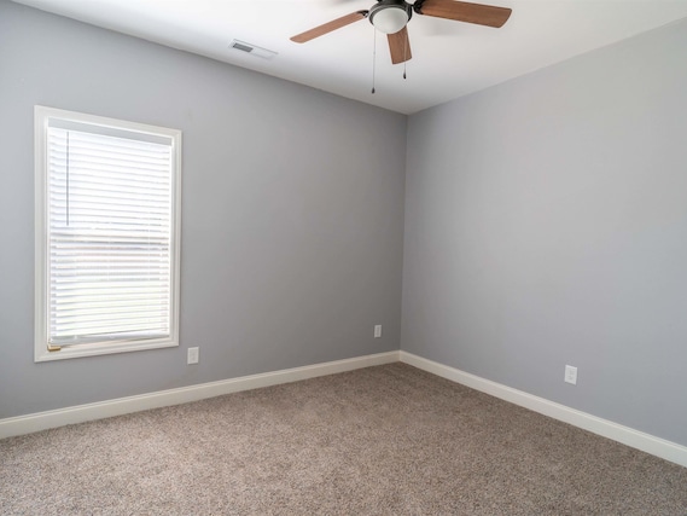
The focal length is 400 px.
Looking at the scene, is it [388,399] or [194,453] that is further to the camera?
[388,399]

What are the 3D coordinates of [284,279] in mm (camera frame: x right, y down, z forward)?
(-525, 193, 3533)

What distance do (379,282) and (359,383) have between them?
108cm

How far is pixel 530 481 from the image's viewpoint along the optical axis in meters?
2.17

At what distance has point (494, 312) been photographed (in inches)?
137

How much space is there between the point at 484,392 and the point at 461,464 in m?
1.30

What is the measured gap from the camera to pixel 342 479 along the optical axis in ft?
6.97

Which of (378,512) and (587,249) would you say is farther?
(587,249)

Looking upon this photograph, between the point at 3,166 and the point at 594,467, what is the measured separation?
154 inches

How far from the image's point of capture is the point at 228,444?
245 cm

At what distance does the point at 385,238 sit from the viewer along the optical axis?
4.20m

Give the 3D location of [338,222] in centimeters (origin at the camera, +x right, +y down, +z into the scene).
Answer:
(-5, -34, 385)

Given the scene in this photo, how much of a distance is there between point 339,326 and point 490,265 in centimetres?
151

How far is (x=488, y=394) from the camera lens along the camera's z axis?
344cm

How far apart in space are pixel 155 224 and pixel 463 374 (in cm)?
290

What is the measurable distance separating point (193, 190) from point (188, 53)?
102cm

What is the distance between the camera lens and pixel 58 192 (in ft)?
8.28

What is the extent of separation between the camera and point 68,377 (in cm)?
260

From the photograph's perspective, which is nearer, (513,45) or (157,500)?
(157,500)

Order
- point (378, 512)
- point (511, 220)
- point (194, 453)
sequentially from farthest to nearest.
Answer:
1. point (511, 220)
2. point (194, 453)
3. point (378, 512)

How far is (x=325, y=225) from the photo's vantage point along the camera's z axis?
3.76 m

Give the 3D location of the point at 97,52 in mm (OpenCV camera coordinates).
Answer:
(-1634, -1362, 2611)

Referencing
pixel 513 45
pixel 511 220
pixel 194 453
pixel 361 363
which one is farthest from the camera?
pixel 361 363
